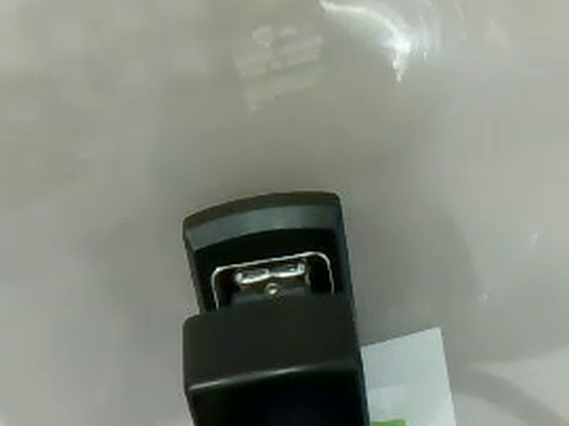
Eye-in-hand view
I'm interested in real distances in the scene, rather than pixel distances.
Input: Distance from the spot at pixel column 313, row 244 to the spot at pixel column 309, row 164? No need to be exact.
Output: About 2 centimetres, straight-line.
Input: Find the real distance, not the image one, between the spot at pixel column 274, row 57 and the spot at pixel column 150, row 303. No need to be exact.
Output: I'd say 6 centimetres.
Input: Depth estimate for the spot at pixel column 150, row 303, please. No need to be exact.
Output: Close to 16 centimetres.
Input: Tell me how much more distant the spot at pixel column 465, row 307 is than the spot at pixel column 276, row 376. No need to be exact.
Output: The spot at pixel column 465, row 307 is 6 centimetres farther back.
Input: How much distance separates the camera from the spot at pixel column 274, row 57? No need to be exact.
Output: 15 centimetres from the camera.
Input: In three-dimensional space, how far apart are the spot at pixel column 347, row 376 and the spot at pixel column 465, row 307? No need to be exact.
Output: Best guess: 7 centimetres.
